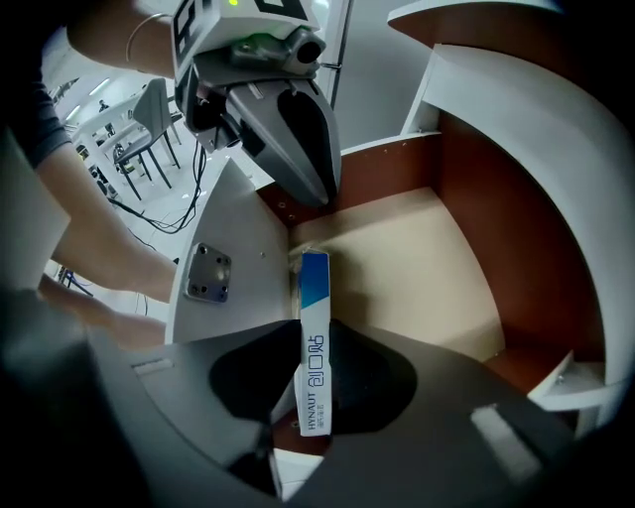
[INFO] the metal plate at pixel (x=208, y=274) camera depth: 3.8 inches
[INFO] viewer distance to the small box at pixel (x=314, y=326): 4.1 inches
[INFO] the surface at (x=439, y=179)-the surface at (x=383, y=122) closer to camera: the surface at (x=439, y=179)
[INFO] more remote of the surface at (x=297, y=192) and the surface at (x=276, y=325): the surface at (x=297, y=192)
